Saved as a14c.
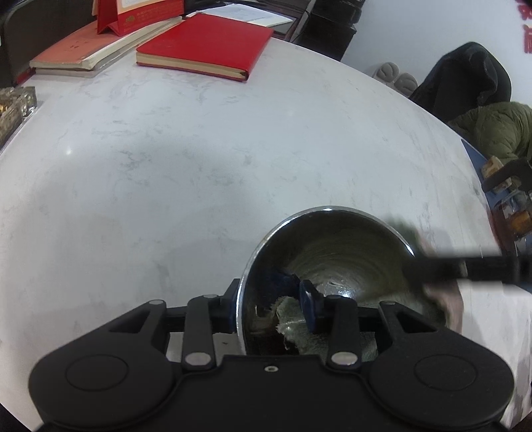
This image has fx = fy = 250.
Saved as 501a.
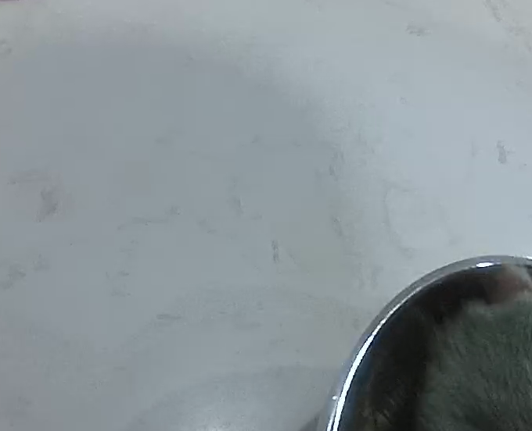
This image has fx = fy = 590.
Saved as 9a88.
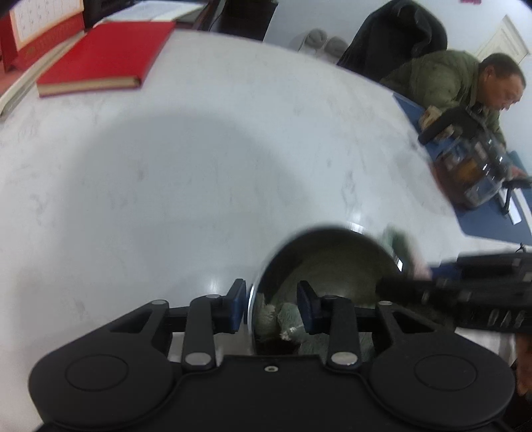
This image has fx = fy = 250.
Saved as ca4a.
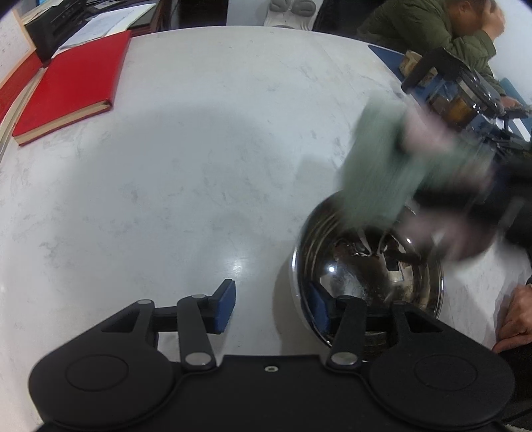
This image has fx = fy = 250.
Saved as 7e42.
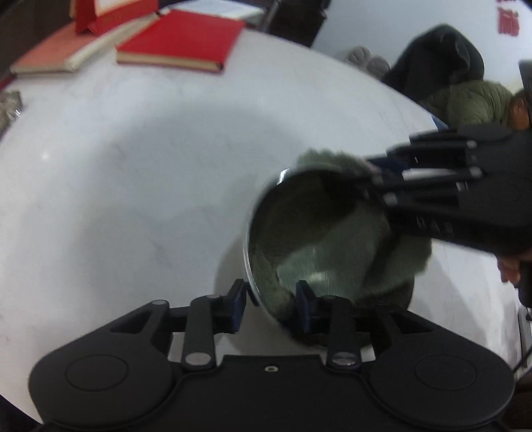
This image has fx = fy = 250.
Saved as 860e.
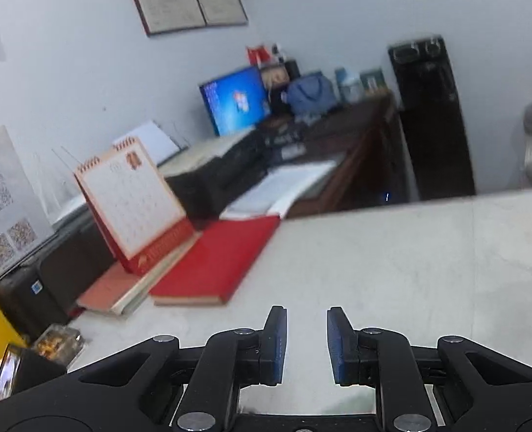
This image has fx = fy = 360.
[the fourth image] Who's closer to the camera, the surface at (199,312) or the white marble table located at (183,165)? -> the surface at (199,312)
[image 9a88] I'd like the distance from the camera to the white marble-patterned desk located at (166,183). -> 206 mm
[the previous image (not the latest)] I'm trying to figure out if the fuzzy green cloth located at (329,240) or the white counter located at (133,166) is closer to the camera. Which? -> the fuzzy green cloth
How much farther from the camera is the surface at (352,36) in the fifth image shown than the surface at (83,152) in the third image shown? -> 1199 mm
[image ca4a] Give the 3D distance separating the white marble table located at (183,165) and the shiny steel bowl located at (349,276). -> 186 mm
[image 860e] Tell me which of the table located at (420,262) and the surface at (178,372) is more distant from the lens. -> the table located at (420,262)
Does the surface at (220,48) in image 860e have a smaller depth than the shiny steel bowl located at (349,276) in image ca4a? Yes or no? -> no
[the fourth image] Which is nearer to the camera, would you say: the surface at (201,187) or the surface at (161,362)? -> the surface at (161,362)
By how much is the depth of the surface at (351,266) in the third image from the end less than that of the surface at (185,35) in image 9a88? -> 175 mm
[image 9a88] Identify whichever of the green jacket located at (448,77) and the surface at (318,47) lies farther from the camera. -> the surface at (318,47)
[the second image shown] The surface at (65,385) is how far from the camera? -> 176 mm
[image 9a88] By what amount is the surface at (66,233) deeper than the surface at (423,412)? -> 120 mm
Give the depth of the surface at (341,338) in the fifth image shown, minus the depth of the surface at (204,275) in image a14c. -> -100 mm
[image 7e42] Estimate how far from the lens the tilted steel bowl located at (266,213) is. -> 147 mm
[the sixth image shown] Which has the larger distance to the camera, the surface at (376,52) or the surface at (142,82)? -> the surface at (376,52)
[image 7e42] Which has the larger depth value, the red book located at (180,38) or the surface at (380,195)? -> the red book located at (180,38)
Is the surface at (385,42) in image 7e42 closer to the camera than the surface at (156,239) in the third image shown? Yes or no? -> no
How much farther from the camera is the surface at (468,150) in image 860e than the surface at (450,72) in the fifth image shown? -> 746 mm
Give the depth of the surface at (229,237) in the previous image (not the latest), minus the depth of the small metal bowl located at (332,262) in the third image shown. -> 42 mm
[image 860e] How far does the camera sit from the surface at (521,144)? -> 1623 mm
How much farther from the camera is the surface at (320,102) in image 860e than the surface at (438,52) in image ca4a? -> 1542 mm
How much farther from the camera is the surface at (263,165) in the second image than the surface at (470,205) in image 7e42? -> 156 mm
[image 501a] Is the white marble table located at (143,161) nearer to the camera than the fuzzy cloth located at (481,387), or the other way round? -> the fuzzy cloth
